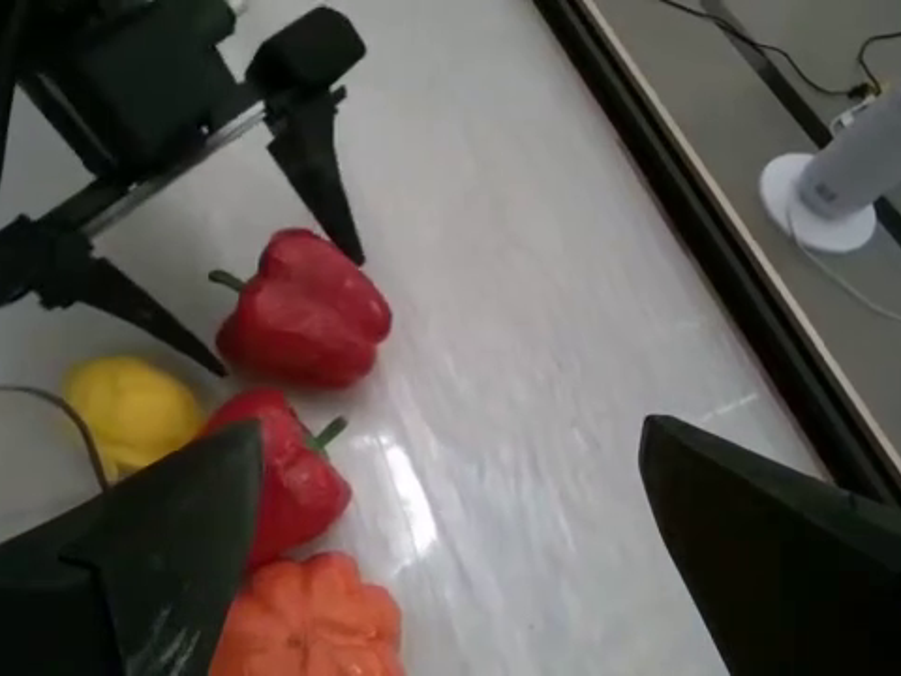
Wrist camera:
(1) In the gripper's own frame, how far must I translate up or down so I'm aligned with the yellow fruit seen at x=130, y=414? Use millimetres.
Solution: 65 mm down.
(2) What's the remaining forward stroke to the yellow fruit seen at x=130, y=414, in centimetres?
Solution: 13.9 cm.
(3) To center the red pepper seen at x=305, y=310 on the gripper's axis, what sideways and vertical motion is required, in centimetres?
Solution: 5.1 cm left, 2.9 cm down.
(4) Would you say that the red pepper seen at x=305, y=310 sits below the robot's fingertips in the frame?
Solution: No.
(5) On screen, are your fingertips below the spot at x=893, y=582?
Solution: No.
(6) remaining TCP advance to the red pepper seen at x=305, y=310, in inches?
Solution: 6.8 in.
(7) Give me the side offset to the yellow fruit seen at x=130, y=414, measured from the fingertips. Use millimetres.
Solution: 123 mm left.
